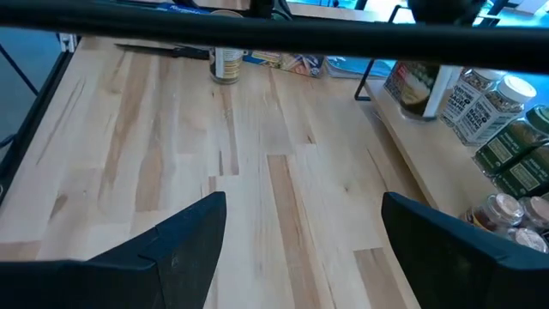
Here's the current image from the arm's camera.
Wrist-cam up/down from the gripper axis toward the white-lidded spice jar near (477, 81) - Up.
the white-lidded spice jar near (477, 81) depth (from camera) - 421mm.
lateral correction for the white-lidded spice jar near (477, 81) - Right.
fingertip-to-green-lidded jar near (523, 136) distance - 407mm.
